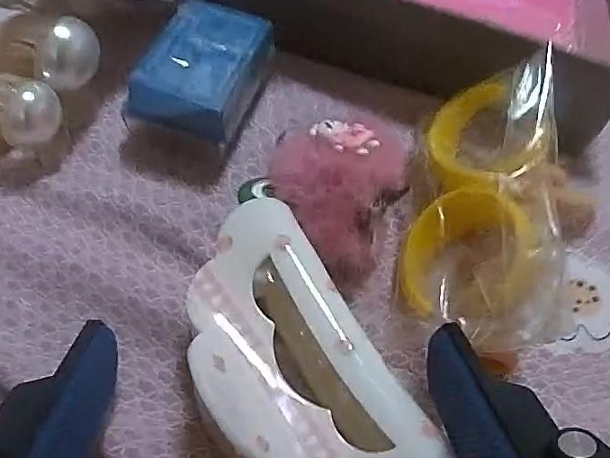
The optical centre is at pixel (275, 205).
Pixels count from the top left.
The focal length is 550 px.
Estimate where the pink fluffy clip is relative to the camera in 3D, returning x, y, z in cm with axes x right, y down, z forward.
Answer:
(1.6, -0.3, 12.7)
